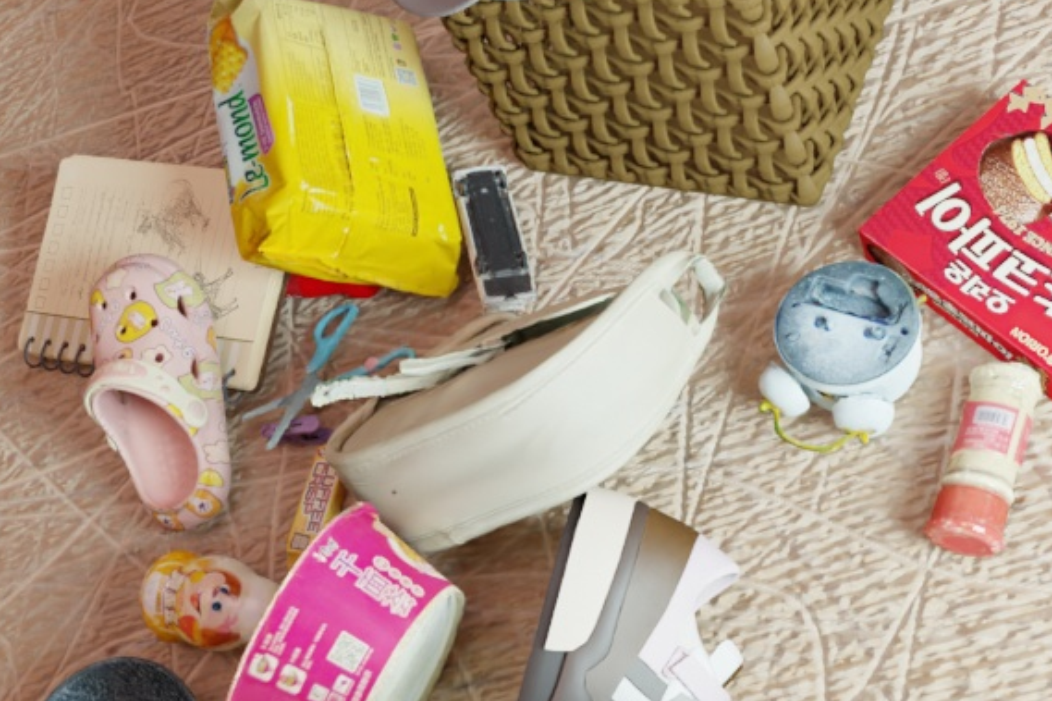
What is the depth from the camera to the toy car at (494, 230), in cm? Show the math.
Edges: (478, 166), (512, 313)
True size parallel to the image plane ~ 10.3 cm
Size in pixels = sqrt((512 - 478)**2 + (313 - 166)**2) = 151 px
Focal length ~ 1700 px
Depth = focal length * true size / size in pixels = 1700 * 10.3 / 151 = 116.0 cm
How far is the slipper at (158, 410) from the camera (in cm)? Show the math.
Edges: (144, 254), (168, 528)
True size parallel to the image plane ~ 18.8 cm
Size in pixels = sqrt((168 - 144)**2 + (528 - 254)**2) = 275 px
Depth = focal length * true size / size in pixels = 1700 * 18.8 / 275 = 116.2 cm
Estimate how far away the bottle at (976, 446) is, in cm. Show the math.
Edges: (1010, 361), (959, 553)
True size parallel to the image plane ~ 11.2 cm
Size in pixels = sqrt((1010 - 959)**2 + (553 - 361)**2) = 199 px
Depth = focal length * true size / size in pixels = 1700 * 11.2 / 199 = 95.7 cm
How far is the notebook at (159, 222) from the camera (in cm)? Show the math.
Edges: (31, 280), (284, 278)
True size parallel to the image plane ~ 18.5 cm
Size in pixels = sqrt((284 - 31)**2 + (280 - 278)**2) = 253 px
Depth = focal length * true size / size in pixels = 1700 * 18.5 / 253 = 124.3 cm
